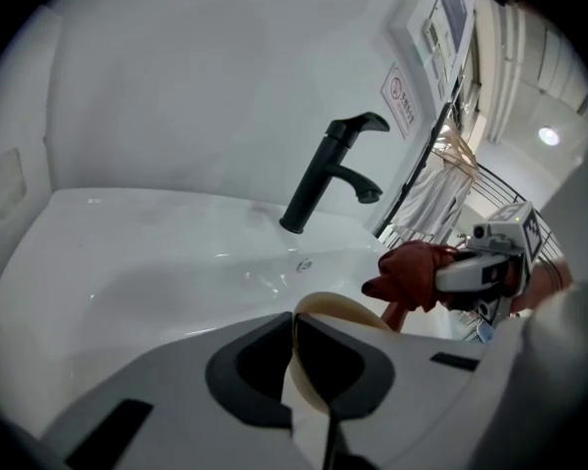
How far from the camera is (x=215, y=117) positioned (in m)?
0.167

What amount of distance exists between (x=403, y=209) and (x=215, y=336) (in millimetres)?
1134

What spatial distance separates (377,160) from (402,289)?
433mm

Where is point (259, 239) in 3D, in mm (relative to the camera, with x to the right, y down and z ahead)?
(-47, 7, 196)

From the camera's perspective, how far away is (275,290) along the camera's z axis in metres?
0.225

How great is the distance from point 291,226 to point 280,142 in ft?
0.504

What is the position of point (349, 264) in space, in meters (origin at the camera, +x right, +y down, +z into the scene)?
(0.139, 0.074, 0.355)

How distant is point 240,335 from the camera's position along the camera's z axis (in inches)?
2.70

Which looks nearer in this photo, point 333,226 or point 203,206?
point 203,206

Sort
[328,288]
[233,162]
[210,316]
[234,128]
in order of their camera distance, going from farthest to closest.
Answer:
[328,288], [233,162], [234,128], [210,316]

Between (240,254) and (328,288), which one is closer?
(240,254)

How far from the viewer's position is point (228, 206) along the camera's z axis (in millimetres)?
212

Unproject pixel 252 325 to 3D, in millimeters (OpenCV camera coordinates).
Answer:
(-26, 57, 83)

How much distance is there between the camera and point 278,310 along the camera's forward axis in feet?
0.799

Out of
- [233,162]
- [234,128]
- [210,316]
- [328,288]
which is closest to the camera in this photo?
[210,316]

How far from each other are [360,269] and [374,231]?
382 millimetres

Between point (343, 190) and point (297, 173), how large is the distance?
0.568 feet

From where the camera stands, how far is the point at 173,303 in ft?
0.417

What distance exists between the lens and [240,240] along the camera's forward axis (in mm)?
177

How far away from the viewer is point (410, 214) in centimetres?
81.5

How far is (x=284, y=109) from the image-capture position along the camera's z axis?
0.210m

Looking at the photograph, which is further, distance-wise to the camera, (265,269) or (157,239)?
(265,269)

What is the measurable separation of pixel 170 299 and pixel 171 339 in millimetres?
64
